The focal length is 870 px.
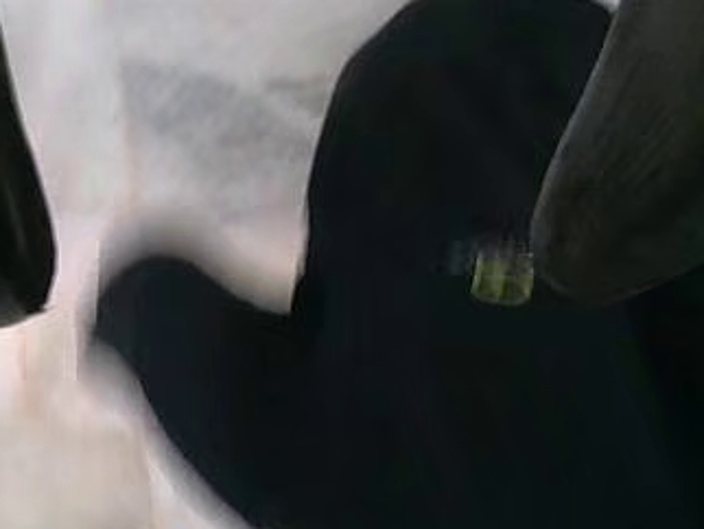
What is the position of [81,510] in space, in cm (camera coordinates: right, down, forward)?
(-31.9, 29.1, 98.8)

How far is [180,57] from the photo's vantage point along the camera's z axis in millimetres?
783

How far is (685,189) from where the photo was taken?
0.083 meters

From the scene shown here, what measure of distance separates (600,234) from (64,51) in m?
0.762

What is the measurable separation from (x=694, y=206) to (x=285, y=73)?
73.4cm

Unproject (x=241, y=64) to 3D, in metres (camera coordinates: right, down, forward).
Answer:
(-0.100, -0.178, 0.788)

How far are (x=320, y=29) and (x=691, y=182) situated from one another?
72.7cm

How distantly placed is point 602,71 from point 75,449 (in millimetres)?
955

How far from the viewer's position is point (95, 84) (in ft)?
2.585

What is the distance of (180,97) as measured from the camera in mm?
798

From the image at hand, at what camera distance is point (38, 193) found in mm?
91

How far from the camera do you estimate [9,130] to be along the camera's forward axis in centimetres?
8.0

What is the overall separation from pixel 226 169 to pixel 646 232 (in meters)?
0.756

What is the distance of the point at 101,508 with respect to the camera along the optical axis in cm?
98.7

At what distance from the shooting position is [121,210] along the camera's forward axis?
838 millimetres

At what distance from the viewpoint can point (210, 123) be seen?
80.8 centimetres

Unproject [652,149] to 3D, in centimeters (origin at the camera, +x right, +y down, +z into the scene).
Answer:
(2.7, -1.0, 8.3)
